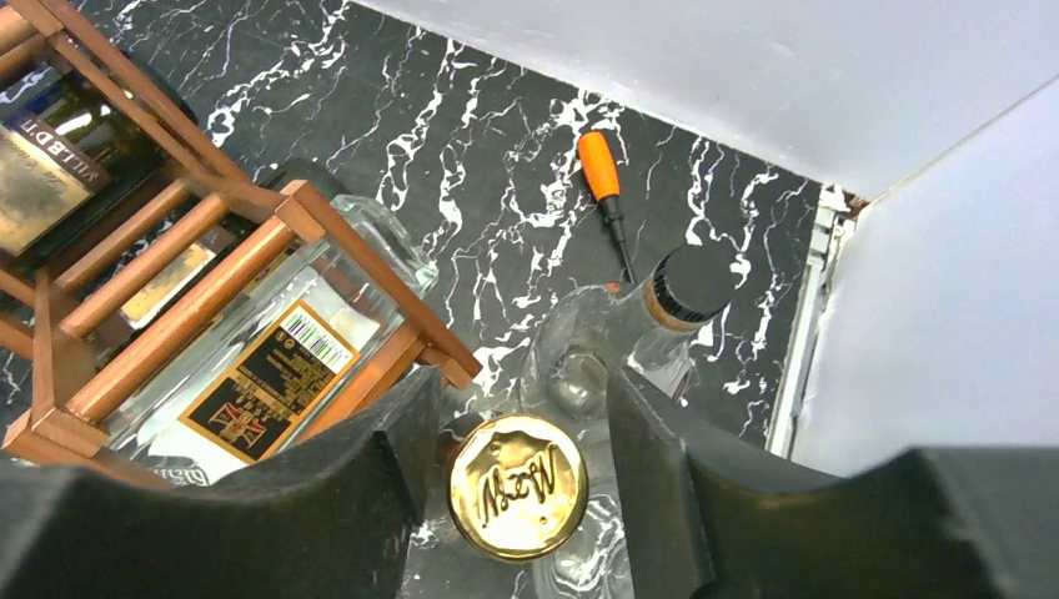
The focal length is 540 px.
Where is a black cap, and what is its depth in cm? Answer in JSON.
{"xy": [693, 281], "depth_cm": 19.6}
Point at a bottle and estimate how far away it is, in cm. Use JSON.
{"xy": [240, 392], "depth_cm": 24.5}
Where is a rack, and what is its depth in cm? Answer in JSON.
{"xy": [56, 436], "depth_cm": 17.7}
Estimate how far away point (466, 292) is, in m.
0.454
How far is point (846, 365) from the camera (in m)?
0.461
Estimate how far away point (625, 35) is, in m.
0.469
